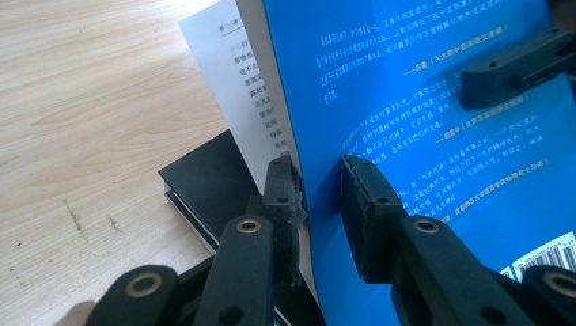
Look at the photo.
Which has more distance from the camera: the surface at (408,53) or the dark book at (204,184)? It would be the dark book at (204,184).
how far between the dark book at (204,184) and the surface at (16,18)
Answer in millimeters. Close to 301 millimeters.
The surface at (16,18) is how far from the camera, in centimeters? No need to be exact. That's 30 centimeters.
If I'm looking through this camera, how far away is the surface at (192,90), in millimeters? It's 318 millimeters away.
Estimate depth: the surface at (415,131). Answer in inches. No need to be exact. The depth is 6 inches.
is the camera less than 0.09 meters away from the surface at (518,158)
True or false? false
